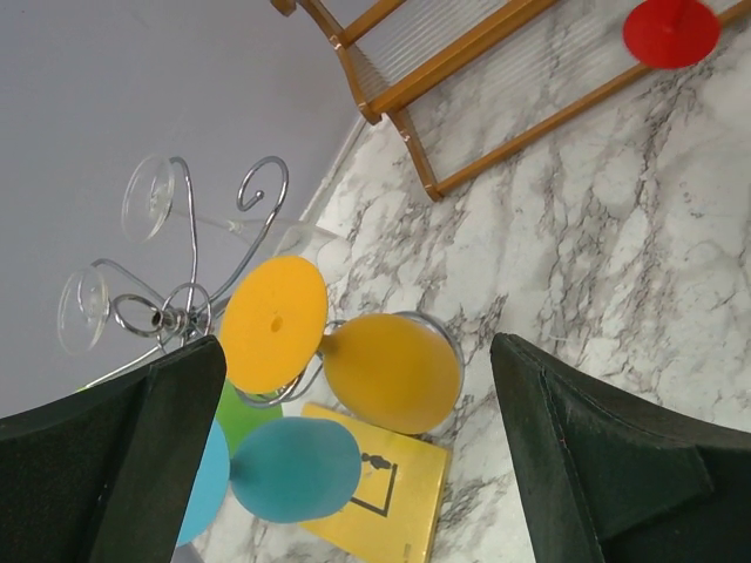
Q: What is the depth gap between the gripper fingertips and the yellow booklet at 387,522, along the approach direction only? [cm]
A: The yellow booklet at 387,522: 4.8 cm.
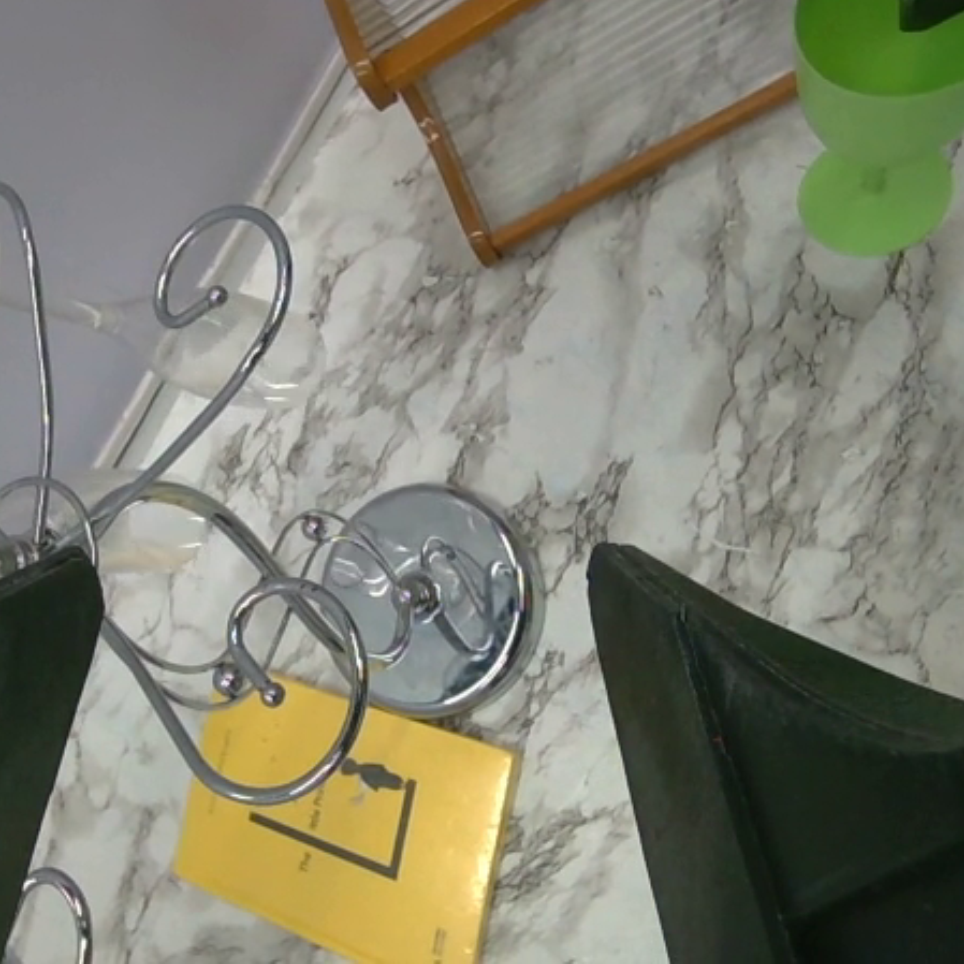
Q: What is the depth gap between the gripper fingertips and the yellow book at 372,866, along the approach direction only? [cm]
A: The yellow book at 372,866: 5.6 cm.
